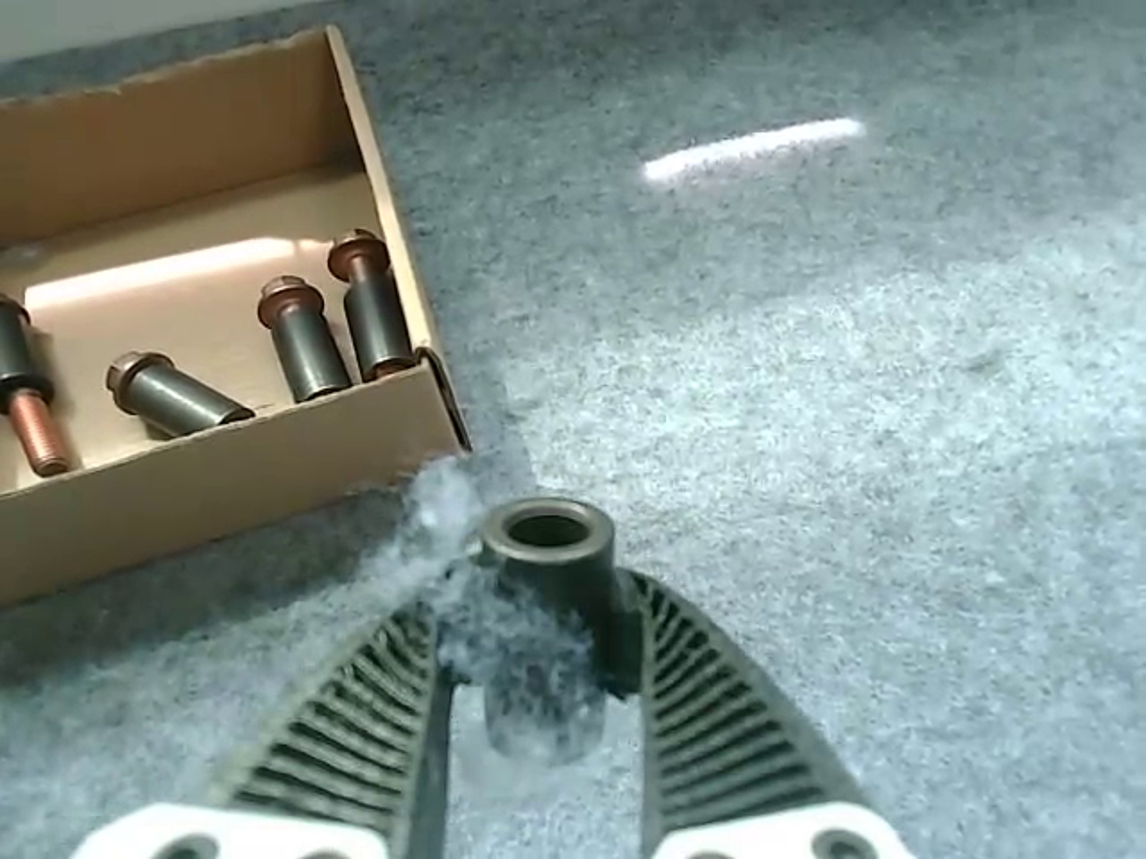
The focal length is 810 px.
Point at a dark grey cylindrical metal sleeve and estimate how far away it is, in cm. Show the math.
Pixel: (308, 357)
Edges: (279, 363), (334, 341)
Size in the image = √((334 - 279)² + (363 - 341)²) = 59 px
True size ≈ 1.7 cm
Depth = focal length · true size / size in the image = 810 · 1.7 / 59 = 23.3 cm
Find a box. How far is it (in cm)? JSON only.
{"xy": [169, 188], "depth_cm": 29.9}
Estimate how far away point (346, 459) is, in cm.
21.9
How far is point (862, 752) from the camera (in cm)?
19.3
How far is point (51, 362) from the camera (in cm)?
26.7
